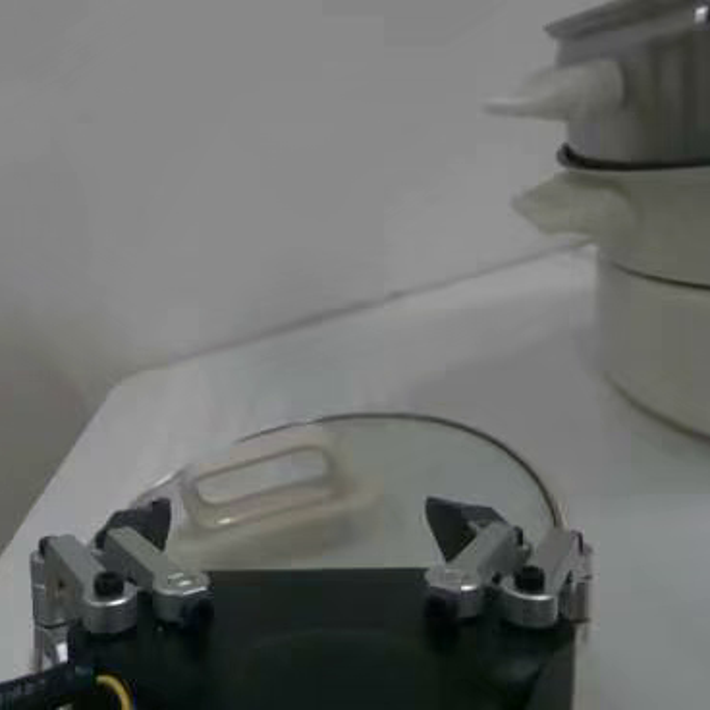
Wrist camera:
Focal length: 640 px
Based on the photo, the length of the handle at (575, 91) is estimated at 6.8cm.
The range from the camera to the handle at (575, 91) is 29.5cm.
